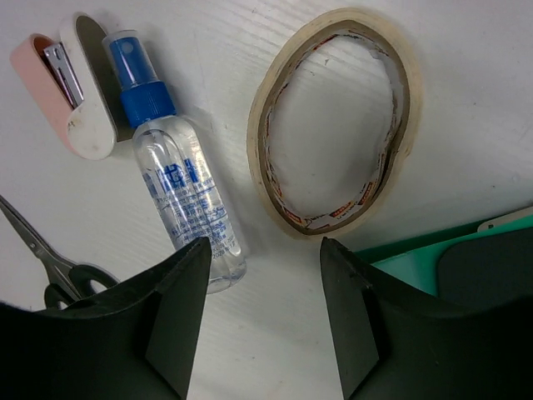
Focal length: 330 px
What left-right shift would put the TCP in line with the tape roll at (372,31), in centimeters? Round it.
4 right
What is the distance that the fingertips are from the blue cap at (146,102), in centimeters? Round it. Number only.
8
What distance separates the tape roll at (372,31) from the camera, in centimeters? Round it. Number only.
14
